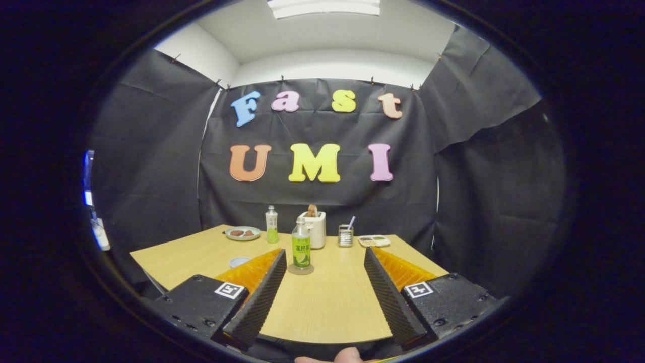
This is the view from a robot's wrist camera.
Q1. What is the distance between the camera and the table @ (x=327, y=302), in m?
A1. 0.296 meters

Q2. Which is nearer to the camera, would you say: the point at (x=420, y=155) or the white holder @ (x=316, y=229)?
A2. the white holder @ (x=316, y=229)

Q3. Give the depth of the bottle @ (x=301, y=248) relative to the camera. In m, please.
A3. 0.484 meters

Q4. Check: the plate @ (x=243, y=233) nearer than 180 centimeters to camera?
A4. yes

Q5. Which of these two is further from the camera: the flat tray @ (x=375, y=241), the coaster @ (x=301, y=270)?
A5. the flat tray

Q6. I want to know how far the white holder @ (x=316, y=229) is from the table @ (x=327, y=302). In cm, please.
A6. 42.6 centimeters

